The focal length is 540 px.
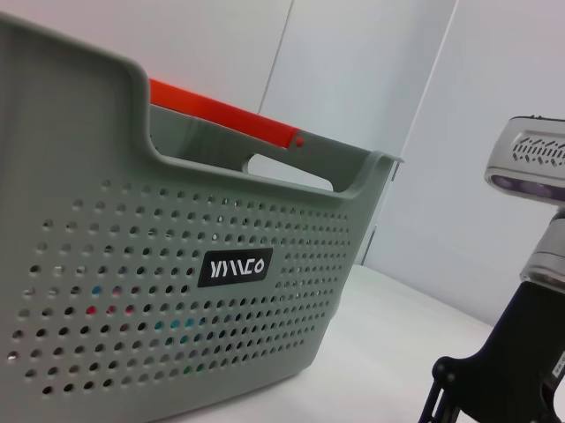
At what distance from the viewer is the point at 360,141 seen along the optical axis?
833mm

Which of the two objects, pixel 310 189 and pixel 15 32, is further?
pixel 310 189

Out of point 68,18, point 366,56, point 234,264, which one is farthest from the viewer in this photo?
point 366,56

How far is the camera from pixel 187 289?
29.1 cm

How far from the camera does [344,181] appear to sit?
47.6cm

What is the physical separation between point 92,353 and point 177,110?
33.0cm

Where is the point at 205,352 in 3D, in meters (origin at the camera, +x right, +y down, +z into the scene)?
(-0.043, 0.082, 0.321)

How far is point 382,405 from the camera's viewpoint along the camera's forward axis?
0.45m

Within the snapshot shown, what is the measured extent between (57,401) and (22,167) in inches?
4.66

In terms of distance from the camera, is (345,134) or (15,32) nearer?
(15,32)

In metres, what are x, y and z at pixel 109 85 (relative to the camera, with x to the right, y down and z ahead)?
(-0.067, -0.052, 0.217)

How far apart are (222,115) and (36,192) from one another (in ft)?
1.19

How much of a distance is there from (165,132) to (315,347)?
258mm

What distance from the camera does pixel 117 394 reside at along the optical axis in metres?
0.28

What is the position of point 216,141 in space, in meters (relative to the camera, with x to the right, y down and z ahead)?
(-0.063, -0.077, 0.562)

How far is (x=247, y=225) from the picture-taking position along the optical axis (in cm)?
30.8

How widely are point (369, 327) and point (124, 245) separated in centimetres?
43.9

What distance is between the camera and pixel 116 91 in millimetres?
219

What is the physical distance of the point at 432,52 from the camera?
2.927 feet

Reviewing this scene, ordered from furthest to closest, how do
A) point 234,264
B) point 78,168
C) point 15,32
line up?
point 234,264, point 78,168, point 15,32

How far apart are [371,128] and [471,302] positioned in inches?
12.75

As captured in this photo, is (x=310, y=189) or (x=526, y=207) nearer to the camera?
(x=310, y=189)

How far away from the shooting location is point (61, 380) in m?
0.26
